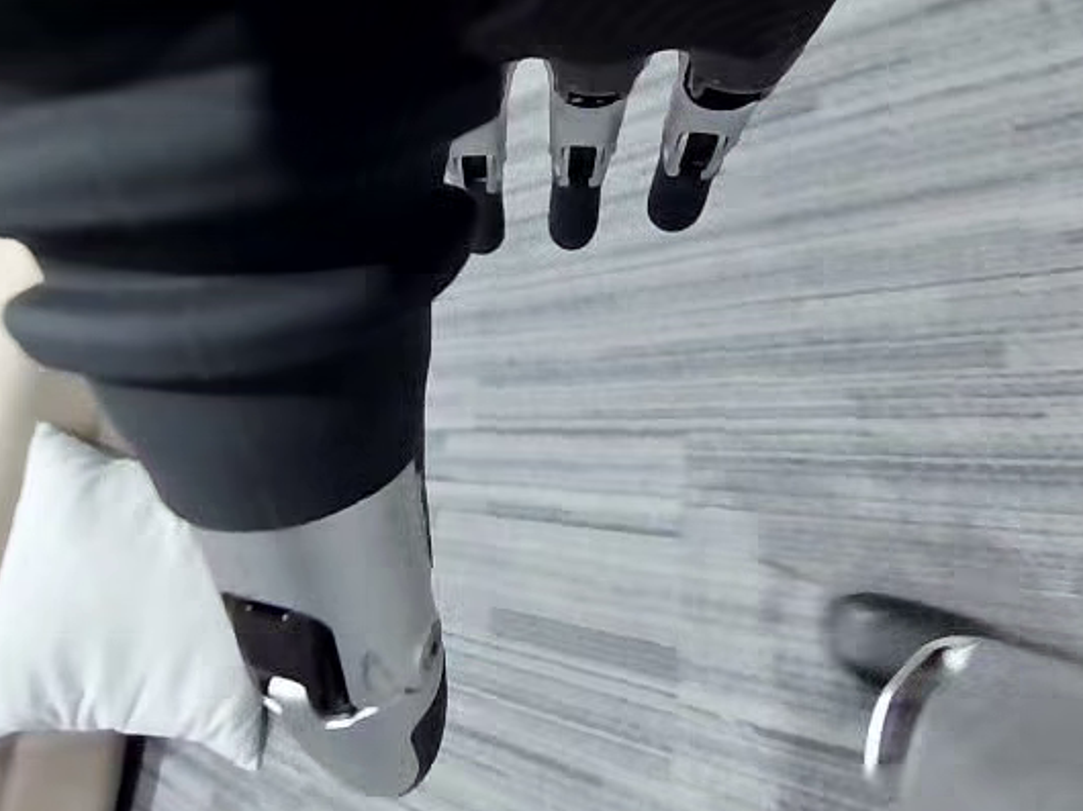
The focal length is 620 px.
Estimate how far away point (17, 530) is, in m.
0.82
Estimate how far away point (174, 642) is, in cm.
80.8
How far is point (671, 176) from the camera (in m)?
0.16
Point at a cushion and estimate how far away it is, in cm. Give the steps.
Position in the image: (109, 634)
Edges: (103, 727), (123, 460)
Size in pixels = √((123 - 103)² + (727 - 460)²) = 268 px
Actual size ≈ 35.3 cm
Depth = focal length × actual size / size in pixels = 620 × 35.3 / 268 = 81.7 cm
